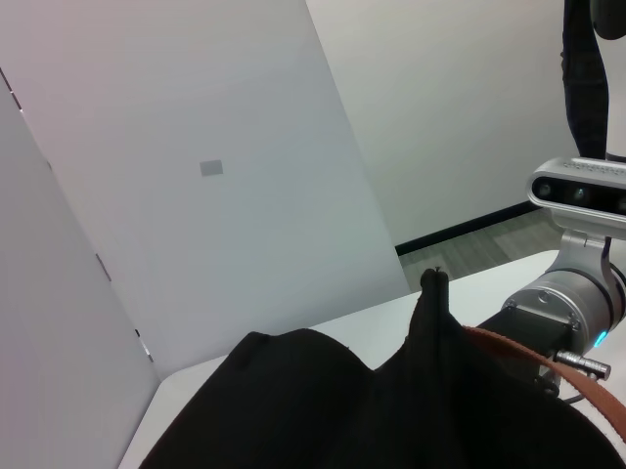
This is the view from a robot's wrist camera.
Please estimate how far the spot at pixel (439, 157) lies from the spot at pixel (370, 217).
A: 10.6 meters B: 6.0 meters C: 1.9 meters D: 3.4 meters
C: 1.9 meters
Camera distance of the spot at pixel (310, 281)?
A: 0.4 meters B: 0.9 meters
B: 0.9 meters
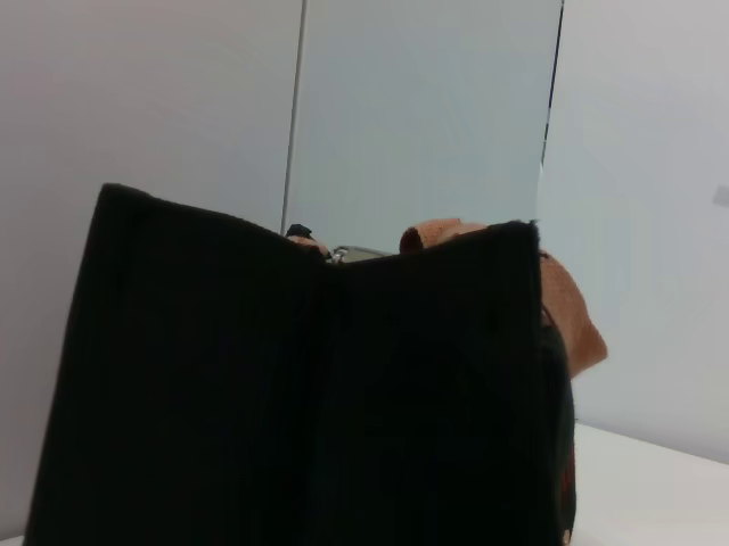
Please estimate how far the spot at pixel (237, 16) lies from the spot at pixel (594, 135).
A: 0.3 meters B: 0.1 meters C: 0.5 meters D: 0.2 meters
C: 0.5 meters
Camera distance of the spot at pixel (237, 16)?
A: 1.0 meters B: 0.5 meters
B: 0.5 meters
